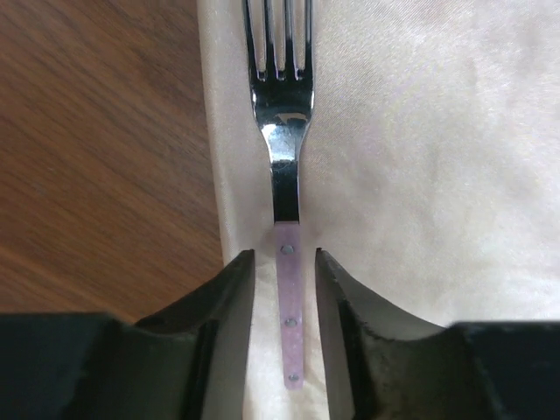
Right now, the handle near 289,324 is 5.2 cm from the gripper tips.
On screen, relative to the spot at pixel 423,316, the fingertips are higher.
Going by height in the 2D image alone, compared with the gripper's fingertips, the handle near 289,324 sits lower.
